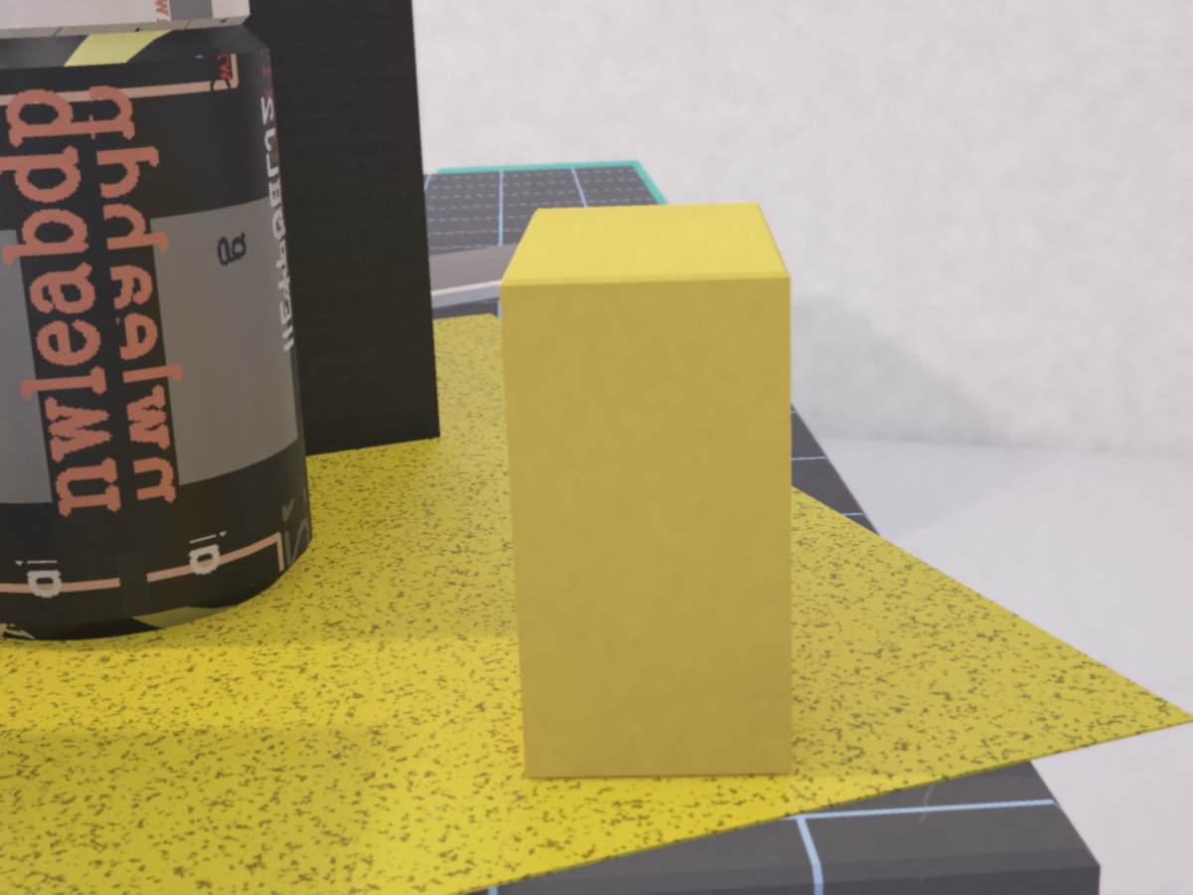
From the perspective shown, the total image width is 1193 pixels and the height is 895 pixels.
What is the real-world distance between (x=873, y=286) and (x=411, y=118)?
3235mm

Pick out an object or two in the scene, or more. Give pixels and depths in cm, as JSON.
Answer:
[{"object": "box", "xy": [651, 490], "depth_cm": 25.8}]

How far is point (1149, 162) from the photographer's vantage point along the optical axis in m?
3.351

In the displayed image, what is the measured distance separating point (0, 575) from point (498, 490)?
13.6 centimetres

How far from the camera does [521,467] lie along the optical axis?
0.257m

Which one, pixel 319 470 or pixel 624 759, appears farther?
pixel 319 470

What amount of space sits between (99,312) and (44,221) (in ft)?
0.065

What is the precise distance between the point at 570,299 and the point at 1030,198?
336.2 centimetres

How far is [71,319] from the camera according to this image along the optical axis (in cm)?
31.5

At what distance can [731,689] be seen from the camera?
0.267 m

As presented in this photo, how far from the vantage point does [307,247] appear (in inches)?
17.66

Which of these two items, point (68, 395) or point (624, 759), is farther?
point (68, 395)

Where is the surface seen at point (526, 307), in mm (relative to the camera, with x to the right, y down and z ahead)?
(-11, -21, 250)

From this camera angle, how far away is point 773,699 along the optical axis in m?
0.267

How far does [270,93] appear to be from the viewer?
1.137 feet

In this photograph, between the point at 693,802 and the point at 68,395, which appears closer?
the point at 693,802

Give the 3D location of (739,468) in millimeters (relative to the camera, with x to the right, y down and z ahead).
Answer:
(22, 3, 256)

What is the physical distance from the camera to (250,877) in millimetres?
247
